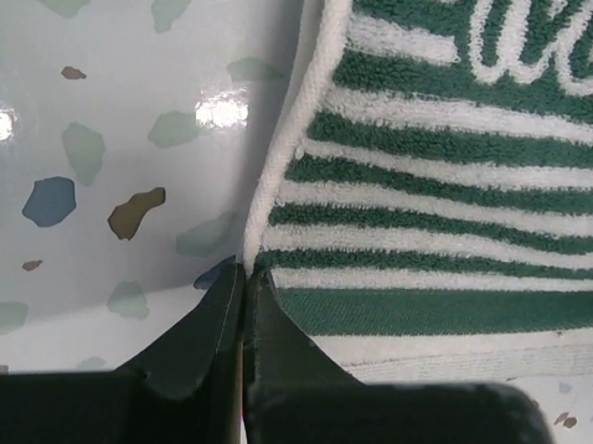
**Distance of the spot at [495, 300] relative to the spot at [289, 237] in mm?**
approximately 98 millimeters

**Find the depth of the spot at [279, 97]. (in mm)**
approximately 131 millimeters

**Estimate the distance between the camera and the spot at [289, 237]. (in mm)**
approximately 147 millimeters

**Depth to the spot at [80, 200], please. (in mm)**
approximately 126 millimeters

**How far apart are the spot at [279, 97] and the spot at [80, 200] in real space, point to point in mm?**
approximately 61 millimeters

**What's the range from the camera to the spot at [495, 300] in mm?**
approximately 195 millimeters

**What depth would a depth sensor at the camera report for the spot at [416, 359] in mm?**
approximately 201 millimeters

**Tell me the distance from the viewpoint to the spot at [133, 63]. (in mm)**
approximately 114 millimeters

